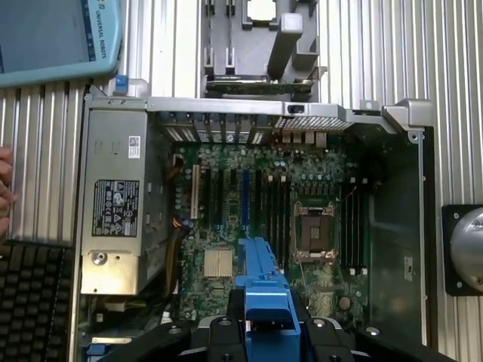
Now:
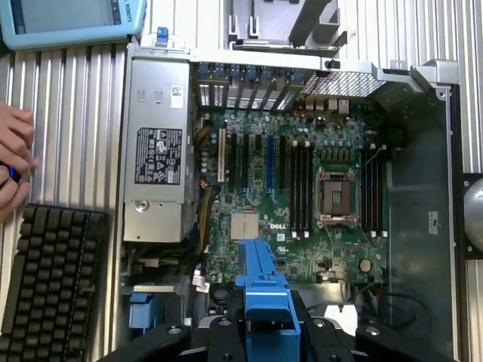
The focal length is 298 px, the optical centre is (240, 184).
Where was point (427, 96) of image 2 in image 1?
[401, 137]
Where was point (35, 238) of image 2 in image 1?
[12, 275]
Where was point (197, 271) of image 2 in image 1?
[166, 312]
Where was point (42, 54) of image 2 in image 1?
[22, 91]
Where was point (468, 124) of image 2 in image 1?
[458, 152]
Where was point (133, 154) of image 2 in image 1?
[91, 207]
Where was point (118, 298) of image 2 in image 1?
[75, 350]
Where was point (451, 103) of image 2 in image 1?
[424, 147]
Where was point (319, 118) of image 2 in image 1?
[297, 151]
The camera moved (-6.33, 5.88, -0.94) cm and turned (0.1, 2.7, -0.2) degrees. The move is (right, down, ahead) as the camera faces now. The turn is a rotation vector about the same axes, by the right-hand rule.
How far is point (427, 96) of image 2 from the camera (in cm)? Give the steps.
Match in image 1: (401, 137)
Lens distortion: small
Corrected for the turn = (401, 137) rotated by (-0.1, -2.7, 0.2) degrees = (383, 139)
Shift in x = 383 - 427 = -44 px
Pixels from centre = 383 - 240 = 143 px
Depth = (focal length * move right - pixels from centre * move ahead) / shift = (298 * (-6.33) - 143 * (-0.94)) / (-44) = (-1886.34 - (-134.42)) / (-44) = -1751.92 / (-44) = 39.8 cm
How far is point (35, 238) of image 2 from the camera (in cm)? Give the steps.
Match in image 1: (12, 275)
Lens distortion: small
Corrected for the turn = (12, 275) rotated by (-0.1, -2.7, 0.2) degrees = (-12, 278)
Shift in x = -12 - 35 = -47 px
Pixels from centre = -12 - 240 = -252 px
Depth = (focal length * move right - pixels from centre * move ahead) / shift = (298 * (-6.33) - (-252) * (-0.94)) / (-47) = (-1886.34 - 236.88) / (-47) = -2123.22 / (-47) = 45.2 cm
